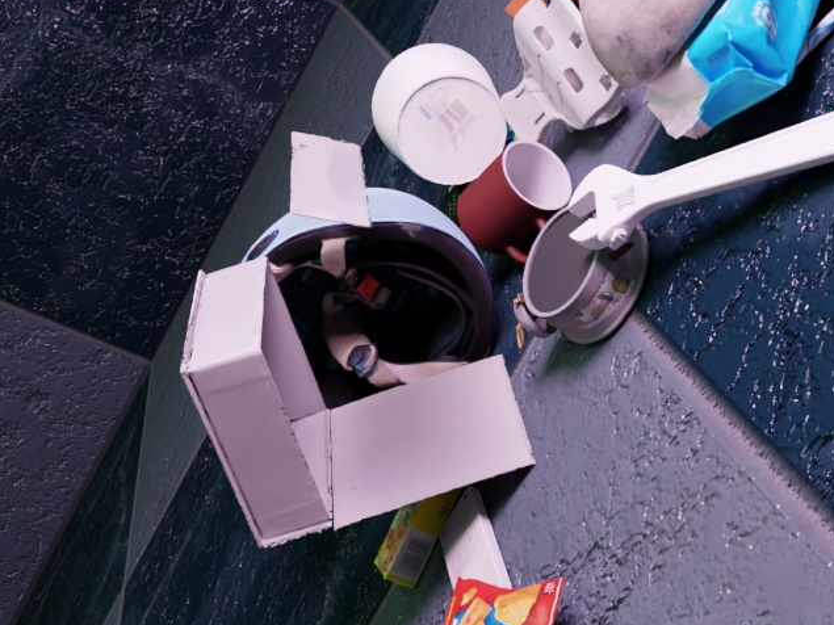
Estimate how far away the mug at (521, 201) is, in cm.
108.1
